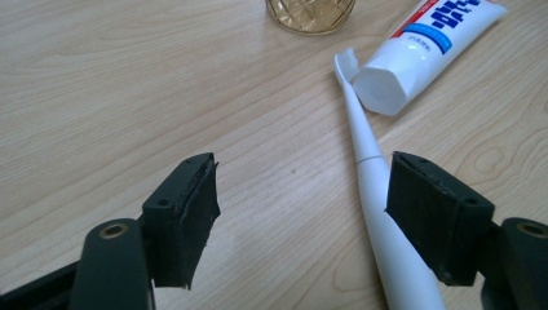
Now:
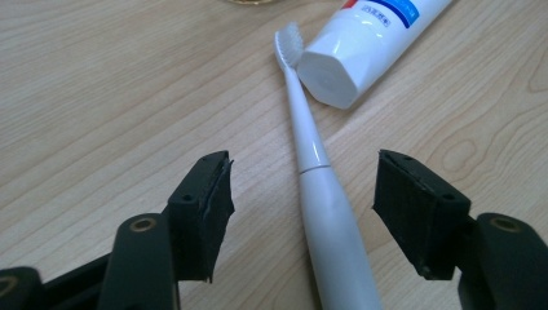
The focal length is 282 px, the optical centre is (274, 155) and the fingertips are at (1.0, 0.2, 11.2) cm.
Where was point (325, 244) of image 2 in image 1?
[380, 224]
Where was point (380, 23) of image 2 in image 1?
[423, 49]
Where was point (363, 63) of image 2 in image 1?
[412, 78]
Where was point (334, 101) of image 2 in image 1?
[383, 109]
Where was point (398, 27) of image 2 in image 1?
[437, 53]
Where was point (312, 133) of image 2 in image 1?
[367, 132]
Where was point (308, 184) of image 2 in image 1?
[364, 172]
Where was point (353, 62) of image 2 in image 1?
[404, 76]
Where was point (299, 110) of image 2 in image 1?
[356, 114]
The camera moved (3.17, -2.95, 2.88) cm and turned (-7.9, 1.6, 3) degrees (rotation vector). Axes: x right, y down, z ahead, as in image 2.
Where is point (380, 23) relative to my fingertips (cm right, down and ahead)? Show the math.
In image 1: (423, 49)
Lens distortion: small
With the camera's turn undone = (423, 49) rotated by (7.9, -1.6, -3) degrees = (415, -4)
Shift in x = 415 - 380 = 35 px
Pixels from centre = 415 - 274 = 141 px
Depth = (focal length * move right - pixels from centre * move ahead) / shift = (282 * 3.17 - 141 * 2.88) / 35 = (893.94 - 406.08) / 35 = 487.86 / 35 = 13.9 cm
Right of the camera = (x - centre x) * depth / focal length = (380 - 274) * 13.9 / 282 = 5.2 cm
Down from the camera = (y - centre y) * depth / focal length = (23 - 155) * 13.9 / 282 = -6.5 cm
From the fingertips = (right, down, depth) - fingertips = (5.2, -6.5, 13.9) - (1.0, 0.2, 11.2) = (4.2, -6.7, 2.7) cm
Would closing now pinch that exact spot? no
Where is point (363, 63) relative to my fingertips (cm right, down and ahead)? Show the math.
In image 1: (412, 78)
Lens distortion: small
With the camera's turn undone = (412, 78) rotated by (7.9, -1.6, -3) degrees = (404, 28)
Shift in x = 404 - 363 = 41 px
Pixels from centre = 404 - 274 = 130 px
Depth = (focal length * move right - pixels from centre * move ahead) / shift = (282 * 3.17 - 130 * 2.88) / 41 = (893.94 - 374.4) / 41 = 519.54 / 41 = 12.7 cm
Right of the camera = (x - centre x) * depth / focal length = (363 - 274) * 12.7 / 282 = 4.0 cm
Down from the camera = (y - centre y) * depth / focal length = (63 - 155) * 12.7 / 282 = -4.1 cm
From the fingertips = (right, down, depth) - fingertips = (4.0, -4.1, 12.7) - (1.0, 0.2, 11.2) = (3.0, -4.3, 1.5) cm
Would closing now pinch that exact spot? no
